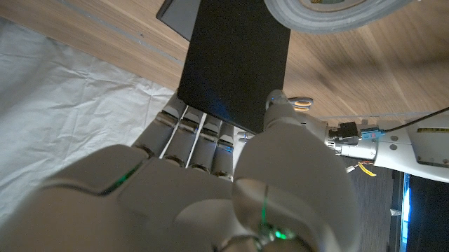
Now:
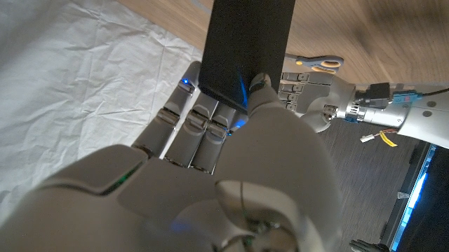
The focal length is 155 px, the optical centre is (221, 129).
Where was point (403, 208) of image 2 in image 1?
[399, 225]
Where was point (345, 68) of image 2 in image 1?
[315, 106]
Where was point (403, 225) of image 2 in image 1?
[404, 242]
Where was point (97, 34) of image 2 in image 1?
[84, 91]
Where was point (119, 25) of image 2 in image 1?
[107, 81]
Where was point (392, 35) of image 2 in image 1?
[345, 81]
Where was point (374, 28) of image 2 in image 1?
[330, 77]
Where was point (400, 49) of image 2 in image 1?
[354, 90]
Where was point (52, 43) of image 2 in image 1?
[36, 104]
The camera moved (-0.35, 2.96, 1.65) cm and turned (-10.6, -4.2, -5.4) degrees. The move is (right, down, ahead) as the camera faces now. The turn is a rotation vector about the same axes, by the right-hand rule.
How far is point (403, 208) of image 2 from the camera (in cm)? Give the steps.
In image 1: (399, 225)
Lens distortion: small, but non-square pixels can throw off triangulation
Depth ≈ 121.8 cm
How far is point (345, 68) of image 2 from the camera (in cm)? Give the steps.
In image 1: (315, 106)
Lens distortion: small, but non-square pixels can throw off triangulation
Depth ≈ 43.3 cm
